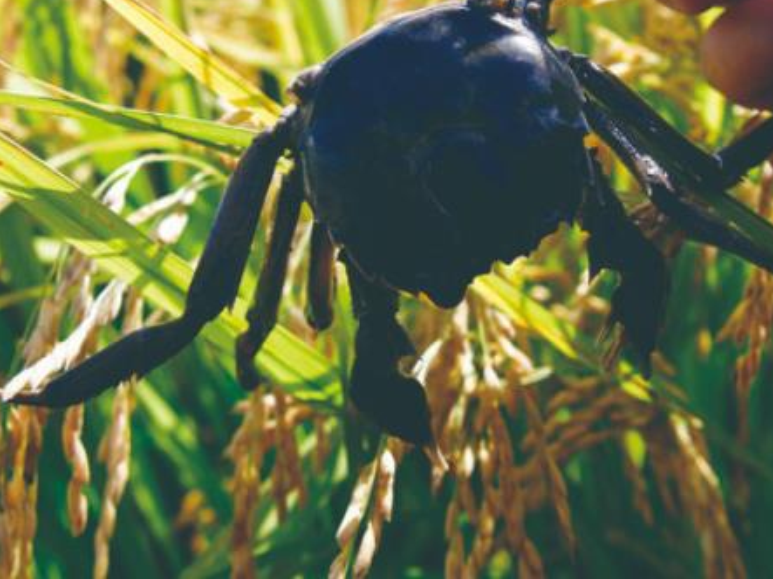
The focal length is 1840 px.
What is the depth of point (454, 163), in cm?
38.6
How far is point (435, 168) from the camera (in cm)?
38.6
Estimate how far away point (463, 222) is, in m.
0.389
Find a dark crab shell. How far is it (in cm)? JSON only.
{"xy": [442, 145], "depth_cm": 38.7}
